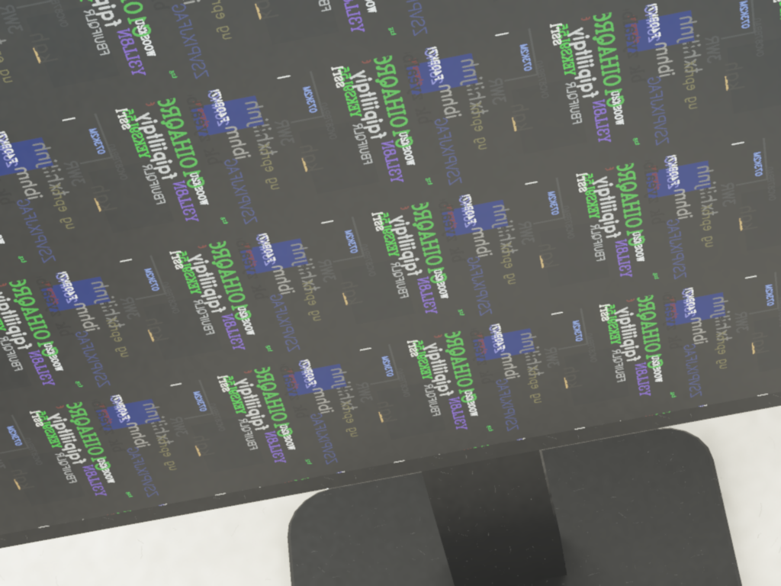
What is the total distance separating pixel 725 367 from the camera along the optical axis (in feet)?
3.43

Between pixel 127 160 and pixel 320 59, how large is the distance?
0.09 m

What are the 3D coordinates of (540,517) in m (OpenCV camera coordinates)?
(0.071, 0.107, 1.137)

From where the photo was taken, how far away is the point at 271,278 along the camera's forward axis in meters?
0.97

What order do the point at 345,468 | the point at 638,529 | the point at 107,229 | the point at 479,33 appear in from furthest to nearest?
the point at 638,529, the point at 345,468, the point at 107,229, the point at 479,33

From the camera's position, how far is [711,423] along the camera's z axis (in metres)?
1.23

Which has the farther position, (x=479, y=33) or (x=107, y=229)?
(x=107, y=229)

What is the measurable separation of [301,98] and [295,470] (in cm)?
23.3

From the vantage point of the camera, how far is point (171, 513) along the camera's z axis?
1090mm

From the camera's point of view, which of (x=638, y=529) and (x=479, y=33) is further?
(x=638, y=529)

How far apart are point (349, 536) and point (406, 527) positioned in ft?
0.10

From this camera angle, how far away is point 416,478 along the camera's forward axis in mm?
1229

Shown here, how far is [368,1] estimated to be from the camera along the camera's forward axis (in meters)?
0.86

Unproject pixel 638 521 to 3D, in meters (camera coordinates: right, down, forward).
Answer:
(0.123, 0.113, 1.188)

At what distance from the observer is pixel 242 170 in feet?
3.03

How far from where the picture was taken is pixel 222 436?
3.444ft

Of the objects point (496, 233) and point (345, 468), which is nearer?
point (496, 233)

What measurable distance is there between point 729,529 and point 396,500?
0.558 ft

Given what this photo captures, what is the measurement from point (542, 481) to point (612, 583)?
0.277 feet

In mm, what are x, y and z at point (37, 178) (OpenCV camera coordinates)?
(-135, -44, 918)

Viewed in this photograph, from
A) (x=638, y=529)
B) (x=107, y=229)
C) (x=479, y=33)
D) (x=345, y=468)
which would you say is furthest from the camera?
(x=638, y=529)

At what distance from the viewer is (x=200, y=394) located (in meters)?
1.03

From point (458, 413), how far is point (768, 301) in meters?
0.14
